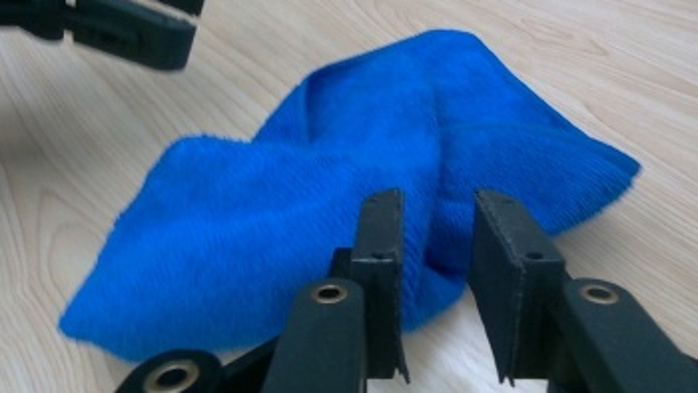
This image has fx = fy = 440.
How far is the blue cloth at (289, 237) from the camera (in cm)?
17.5
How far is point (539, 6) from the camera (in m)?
0.297
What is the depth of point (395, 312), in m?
0.076
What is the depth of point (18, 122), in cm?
24.8
